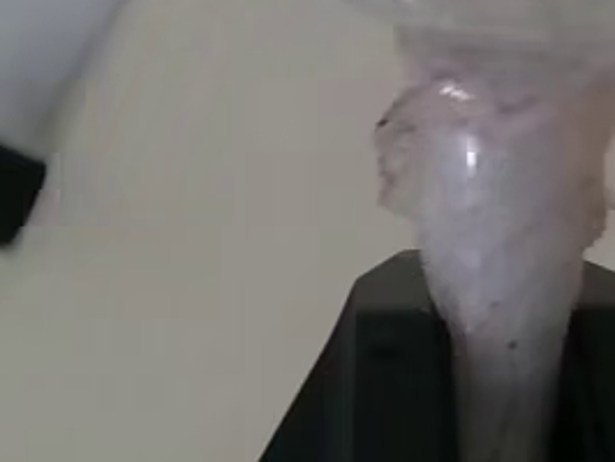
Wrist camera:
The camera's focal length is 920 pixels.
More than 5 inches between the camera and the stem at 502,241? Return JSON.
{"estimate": false}
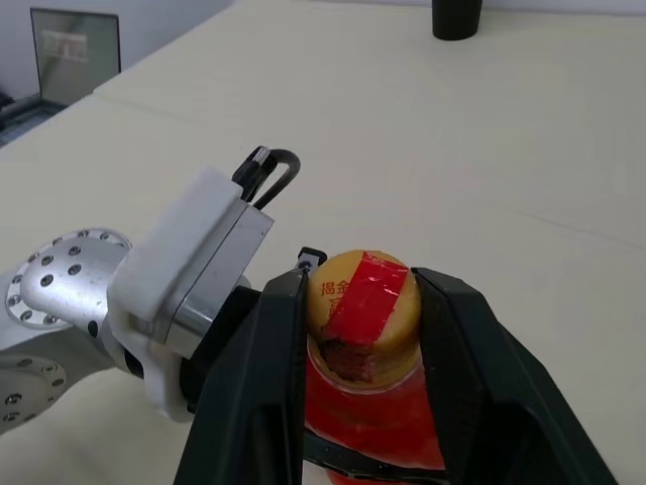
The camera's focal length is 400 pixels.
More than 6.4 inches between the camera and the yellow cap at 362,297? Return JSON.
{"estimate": false}
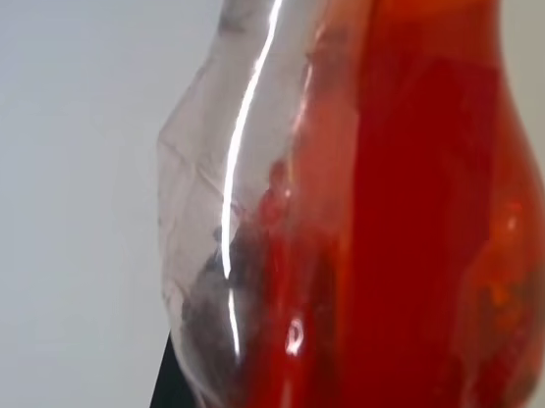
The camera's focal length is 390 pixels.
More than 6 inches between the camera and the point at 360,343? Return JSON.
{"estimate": false}
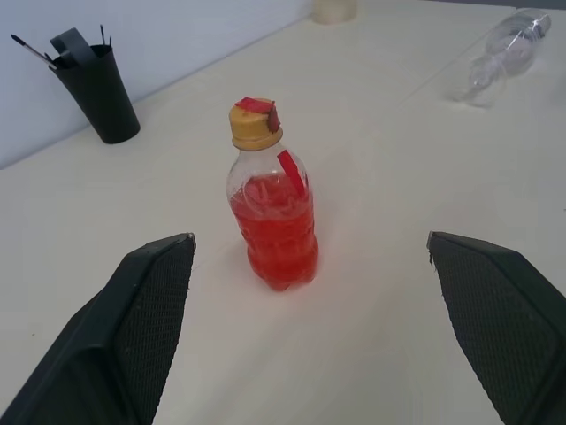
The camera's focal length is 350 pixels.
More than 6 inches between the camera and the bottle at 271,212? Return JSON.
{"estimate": true}
